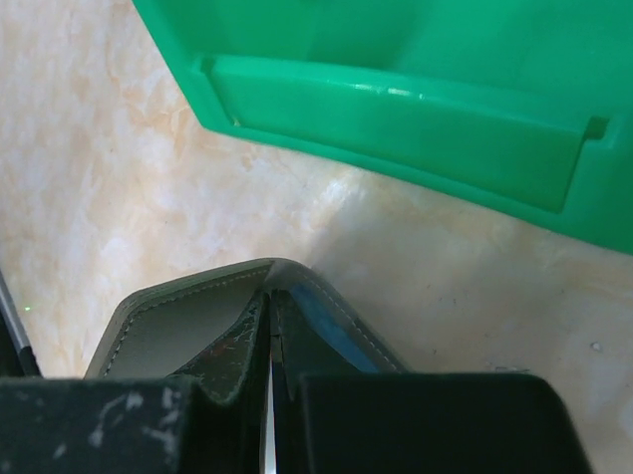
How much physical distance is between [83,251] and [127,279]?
0.157 feet

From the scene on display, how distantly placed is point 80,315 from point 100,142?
0.102m

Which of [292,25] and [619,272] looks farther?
[292,25]

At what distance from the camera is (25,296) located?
290 millimetres

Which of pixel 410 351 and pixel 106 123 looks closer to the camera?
pixel 410 351

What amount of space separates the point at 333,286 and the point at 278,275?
0.063 feet

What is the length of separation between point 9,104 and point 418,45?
0.317 metres

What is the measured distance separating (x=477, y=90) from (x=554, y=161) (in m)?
0.019

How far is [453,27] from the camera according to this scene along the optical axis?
0.126 m

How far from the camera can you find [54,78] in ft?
0.870

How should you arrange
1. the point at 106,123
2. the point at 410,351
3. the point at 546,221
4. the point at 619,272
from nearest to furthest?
the point at 546,221 → the point at 619,272 → the point at 410,351 → the point at 106,123

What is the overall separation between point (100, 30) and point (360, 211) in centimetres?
19.7

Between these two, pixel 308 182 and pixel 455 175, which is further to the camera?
pixel 308 182

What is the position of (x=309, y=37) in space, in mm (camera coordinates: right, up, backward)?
(-3, 69, -149)

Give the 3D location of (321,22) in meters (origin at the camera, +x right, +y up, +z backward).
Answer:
(0.002, 0.075, -0.150)

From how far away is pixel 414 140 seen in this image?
0.093 m

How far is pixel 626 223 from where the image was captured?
7.4 centimetres

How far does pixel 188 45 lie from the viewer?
11.1 centimetres

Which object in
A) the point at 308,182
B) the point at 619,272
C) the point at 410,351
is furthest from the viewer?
the point at 308,182

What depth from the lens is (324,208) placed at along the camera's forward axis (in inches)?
5.95

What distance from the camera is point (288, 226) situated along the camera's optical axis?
0.523ft

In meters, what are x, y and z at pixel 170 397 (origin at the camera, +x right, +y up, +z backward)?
(-0.011, -0.012, -0.032)

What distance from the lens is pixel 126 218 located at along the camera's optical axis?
0.717 ft
